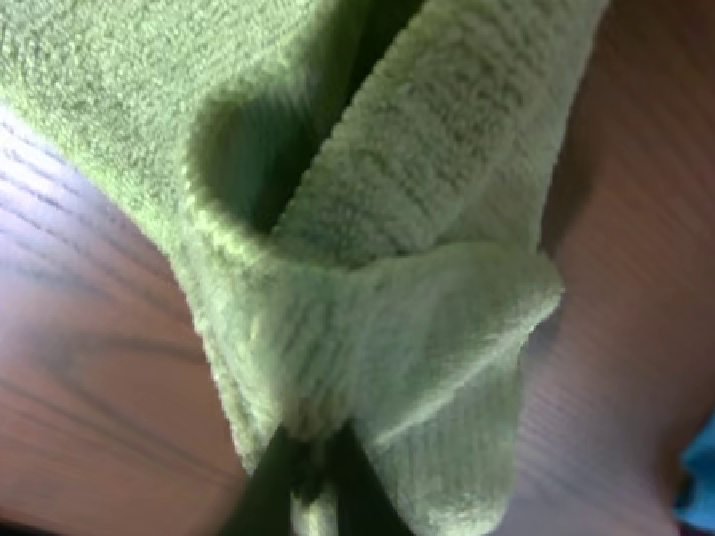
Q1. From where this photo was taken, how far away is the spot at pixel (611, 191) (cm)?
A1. about 17.6 cm

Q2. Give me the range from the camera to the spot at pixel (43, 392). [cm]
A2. about 20.9 cm

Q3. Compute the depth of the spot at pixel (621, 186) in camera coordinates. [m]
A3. about 0.175 m

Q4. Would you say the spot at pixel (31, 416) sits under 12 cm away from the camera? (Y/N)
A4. N

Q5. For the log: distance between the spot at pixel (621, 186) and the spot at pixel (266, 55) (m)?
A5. about 0.121 m

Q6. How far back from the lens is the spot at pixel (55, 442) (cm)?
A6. about 23.3 cm

